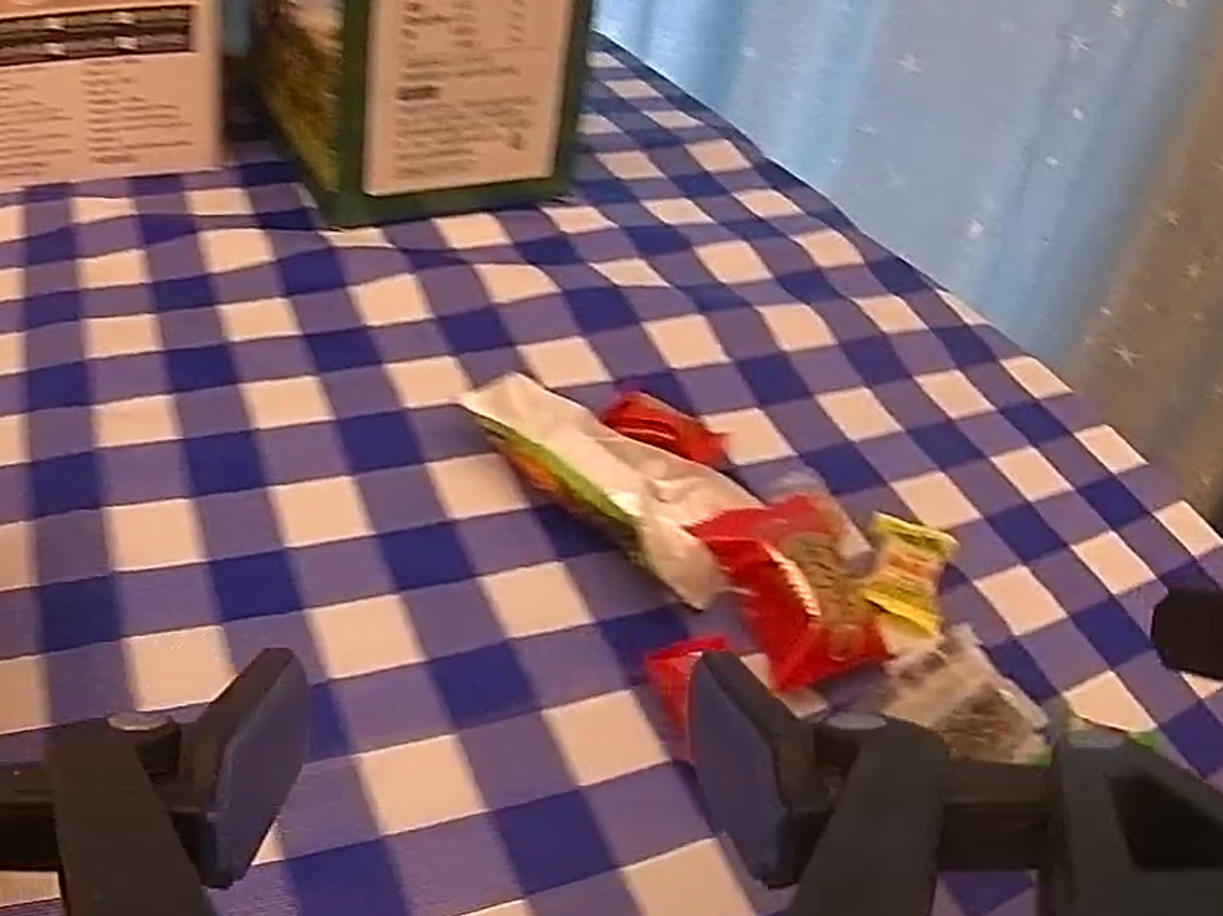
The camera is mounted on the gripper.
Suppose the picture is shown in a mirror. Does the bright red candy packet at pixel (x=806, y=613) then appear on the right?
no
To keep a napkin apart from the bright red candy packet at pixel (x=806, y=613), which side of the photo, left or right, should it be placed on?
left
